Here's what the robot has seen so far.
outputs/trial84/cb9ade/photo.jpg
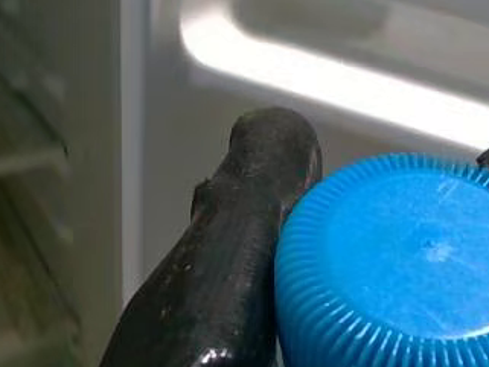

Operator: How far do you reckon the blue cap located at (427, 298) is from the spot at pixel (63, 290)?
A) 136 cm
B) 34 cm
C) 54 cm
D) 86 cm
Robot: C)
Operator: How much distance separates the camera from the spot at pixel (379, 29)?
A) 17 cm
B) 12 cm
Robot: A)
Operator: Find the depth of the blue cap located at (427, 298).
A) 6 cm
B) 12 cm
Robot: A)
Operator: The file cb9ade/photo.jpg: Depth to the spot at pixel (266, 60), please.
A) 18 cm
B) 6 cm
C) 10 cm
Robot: A)
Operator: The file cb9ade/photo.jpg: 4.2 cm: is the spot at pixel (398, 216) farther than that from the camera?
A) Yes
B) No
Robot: A)
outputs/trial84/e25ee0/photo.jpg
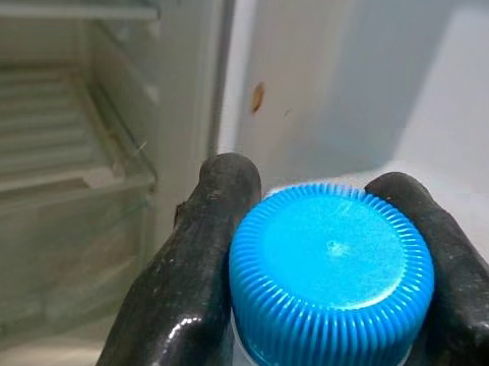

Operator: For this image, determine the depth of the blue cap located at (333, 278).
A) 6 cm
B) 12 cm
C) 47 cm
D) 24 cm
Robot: A)
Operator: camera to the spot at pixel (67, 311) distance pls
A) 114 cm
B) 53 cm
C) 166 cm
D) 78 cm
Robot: B)
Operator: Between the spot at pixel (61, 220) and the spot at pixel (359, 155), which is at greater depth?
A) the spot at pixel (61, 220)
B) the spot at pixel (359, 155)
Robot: A)
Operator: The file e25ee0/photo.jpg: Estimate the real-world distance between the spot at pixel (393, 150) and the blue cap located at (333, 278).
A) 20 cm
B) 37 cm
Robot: A)
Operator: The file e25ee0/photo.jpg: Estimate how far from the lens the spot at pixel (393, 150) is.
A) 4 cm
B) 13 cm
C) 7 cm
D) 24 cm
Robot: D)
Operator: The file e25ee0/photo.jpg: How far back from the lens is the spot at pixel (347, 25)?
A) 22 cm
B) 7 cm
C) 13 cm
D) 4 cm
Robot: A)
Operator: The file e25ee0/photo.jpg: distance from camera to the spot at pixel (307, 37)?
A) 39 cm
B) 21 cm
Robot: B)
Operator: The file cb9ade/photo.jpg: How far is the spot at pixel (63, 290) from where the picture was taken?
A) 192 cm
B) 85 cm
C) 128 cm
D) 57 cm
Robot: D)
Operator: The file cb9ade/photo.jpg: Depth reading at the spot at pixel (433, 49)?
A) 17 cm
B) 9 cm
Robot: A)
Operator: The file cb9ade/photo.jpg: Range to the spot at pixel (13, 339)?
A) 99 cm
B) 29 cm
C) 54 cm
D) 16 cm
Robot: C)
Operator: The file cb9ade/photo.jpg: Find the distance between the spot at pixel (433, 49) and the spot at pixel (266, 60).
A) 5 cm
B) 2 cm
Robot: A)
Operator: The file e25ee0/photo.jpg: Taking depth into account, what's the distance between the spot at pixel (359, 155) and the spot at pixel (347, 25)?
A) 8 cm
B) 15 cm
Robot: A)
